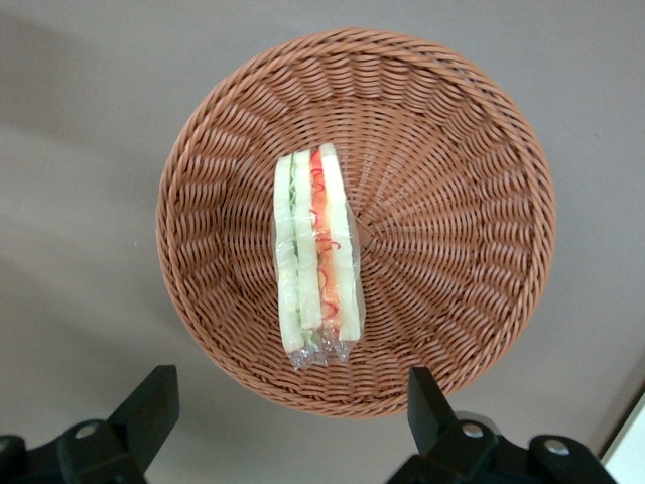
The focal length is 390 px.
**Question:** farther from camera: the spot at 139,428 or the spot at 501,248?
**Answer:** Given the spot at 139,428 and the spot at 501,248, the farther one from the lens is the spot at 501,248.

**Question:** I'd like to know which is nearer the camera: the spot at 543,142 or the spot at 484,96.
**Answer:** The nearer to the camera, of the spot at 543,142 and the spot at 484,96, is the spot at 484,96.

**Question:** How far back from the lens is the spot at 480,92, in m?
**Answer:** Relative to the camera, the spot at 480,92 sits at a depth of 0.26 meters.

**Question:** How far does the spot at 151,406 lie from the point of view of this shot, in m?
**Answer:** The z-distance from the camera to the spot at 151,406 is 0.13 meters.

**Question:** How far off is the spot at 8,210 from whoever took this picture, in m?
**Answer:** The spot at 8,210 is at a depth of 0.35 meters.

